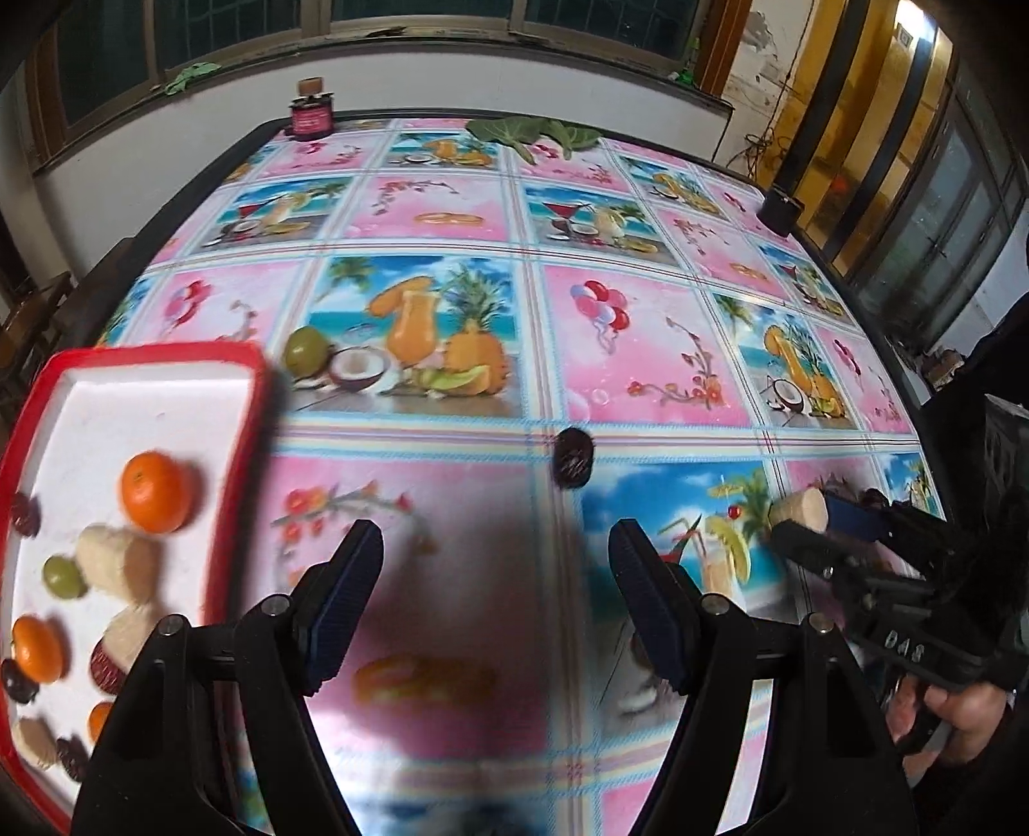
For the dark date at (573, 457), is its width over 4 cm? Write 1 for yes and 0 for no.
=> 0
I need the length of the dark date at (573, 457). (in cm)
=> 2.8
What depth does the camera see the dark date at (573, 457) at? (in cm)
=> 16.8
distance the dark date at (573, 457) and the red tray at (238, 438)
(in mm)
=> 141
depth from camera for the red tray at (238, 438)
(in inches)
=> 5.4
